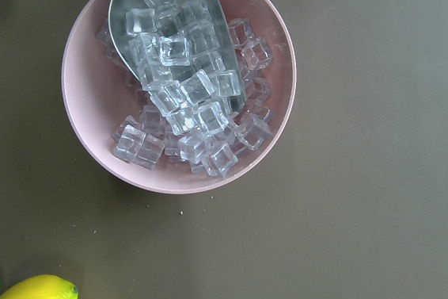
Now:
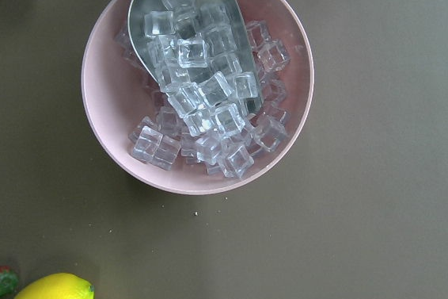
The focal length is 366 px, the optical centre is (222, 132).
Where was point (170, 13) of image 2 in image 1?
[152, 10]
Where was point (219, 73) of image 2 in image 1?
[202, 71]
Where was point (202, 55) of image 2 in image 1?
[184, 52]
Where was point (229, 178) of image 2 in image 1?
[212, 176]
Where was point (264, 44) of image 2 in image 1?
[248, 42]
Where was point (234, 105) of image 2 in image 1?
[217, 103]
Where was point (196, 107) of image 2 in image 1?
[179, 105]
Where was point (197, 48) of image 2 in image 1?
[179, 46]
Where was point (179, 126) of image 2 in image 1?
[162, 125]
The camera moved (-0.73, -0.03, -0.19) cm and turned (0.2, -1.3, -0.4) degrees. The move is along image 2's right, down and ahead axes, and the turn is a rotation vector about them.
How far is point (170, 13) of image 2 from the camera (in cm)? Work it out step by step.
In image 1: (152, 10)
Lens distortion: small
With the camera's turn undone = (152, 10) rotated by (-0.2, 1.3, 0.4) degrees = (161, 11)
Shift in x = 161 − 170 = -9 px, too small to triangulate
Depth ≈ 32.3 cm
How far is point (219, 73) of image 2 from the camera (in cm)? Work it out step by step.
In image 1: (202, 71)
Lens distortion: small
With the camera's turn undone = (202, 71) rotated by (-0.2, 1.3, 0.4) degrees = (211, 72)
Shift in x = 211 − 219 = -8 px, too small to triangulate
Depth ≈ 31.0 cm
